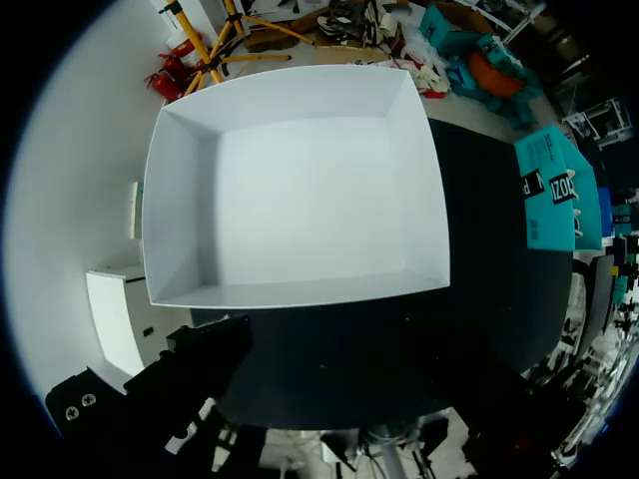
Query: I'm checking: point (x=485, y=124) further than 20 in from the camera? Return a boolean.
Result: true
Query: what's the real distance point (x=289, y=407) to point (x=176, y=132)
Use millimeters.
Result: My estimate is 571 mm.
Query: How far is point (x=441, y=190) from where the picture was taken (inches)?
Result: Estimated at 8.0 in.
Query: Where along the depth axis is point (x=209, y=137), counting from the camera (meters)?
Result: Depth: 0.335 m.
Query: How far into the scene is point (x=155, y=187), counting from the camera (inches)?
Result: 8.6 in, roughly.
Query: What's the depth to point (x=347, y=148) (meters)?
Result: Point (x=347, y=148) sits about 0.339 m away.
